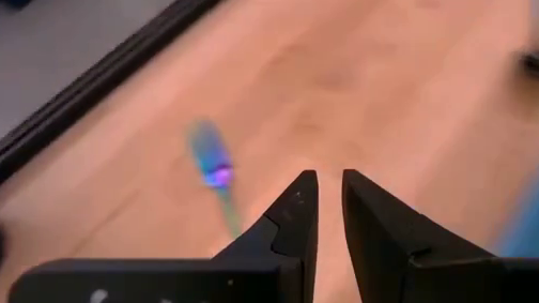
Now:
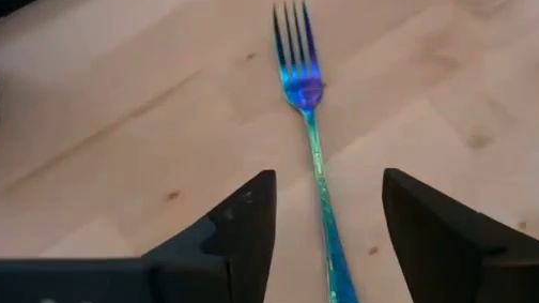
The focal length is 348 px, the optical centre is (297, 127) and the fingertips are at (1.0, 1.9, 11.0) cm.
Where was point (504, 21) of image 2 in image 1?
[348, 88]
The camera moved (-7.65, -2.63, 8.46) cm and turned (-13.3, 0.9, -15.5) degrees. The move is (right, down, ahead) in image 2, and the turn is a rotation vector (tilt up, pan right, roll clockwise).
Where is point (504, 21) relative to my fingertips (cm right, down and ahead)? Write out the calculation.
Same point in image 1: (348, 88)
Lens distortion: small
With the camera's turn undone = (348, 88) rotated by (13.3, -0.9, 15.5) degrees = (365, 19)
Shift in x = 365 - 504 = -139 px
Pixels from centre = 365 - 297 = 68 px
Depth = (focal length * move right - pixels from centre * move ahead) / shift = (348 * (-7.65) - 68 * 8.46) / (-139) = (-2662.2 - 575.28) / (-139) = -3237.48 / (-139) = 23.3 cm
Right of the camera ≈ 14.0 cm
Down from the camera ≈ -7.2 cm
From the fingertips = (right, down, depth) - fingertips = (14.0, -7.2, 23.3) - (1.0, 1.9, 11.0) = (13.0, -9.1, 12.3) cm
If I closed now, would that point be between the fingertips? no
